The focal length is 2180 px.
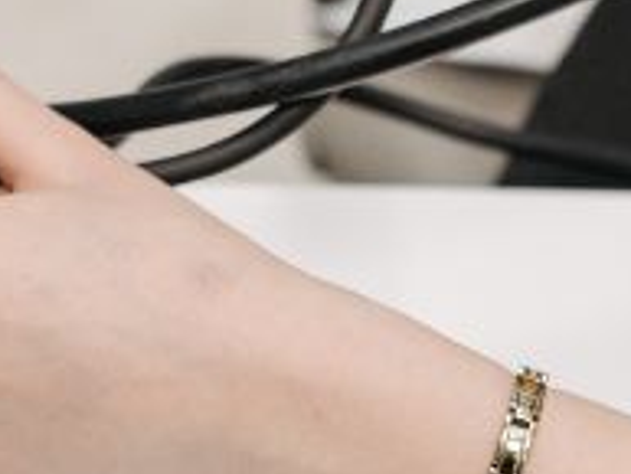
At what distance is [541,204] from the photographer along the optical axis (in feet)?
2.49

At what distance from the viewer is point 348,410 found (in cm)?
64

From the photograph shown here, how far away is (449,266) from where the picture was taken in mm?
745

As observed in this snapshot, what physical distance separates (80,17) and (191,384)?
41.7 inches

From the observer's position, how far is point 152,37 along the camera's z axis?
5.44 ft

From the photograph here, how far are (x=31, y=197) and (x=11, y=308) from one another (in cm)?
3

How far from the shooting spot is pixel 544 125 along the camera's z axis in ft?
3.13

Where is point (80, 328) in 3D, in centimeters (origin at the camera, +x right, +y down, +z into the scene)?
(-7, 3, 62)

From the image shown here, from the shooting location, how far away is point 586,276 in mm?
747

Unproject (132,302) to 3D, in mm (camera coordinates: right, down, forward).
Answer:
(-52, 19, 625)

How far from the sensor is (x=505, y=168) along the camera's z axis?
0.99 m

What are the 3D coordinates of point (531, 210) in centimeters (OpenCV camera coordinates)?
(8, -1, 76)

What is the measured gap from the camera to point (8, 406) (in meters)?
0.63

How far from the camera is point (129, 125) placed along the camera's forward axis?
0.68m
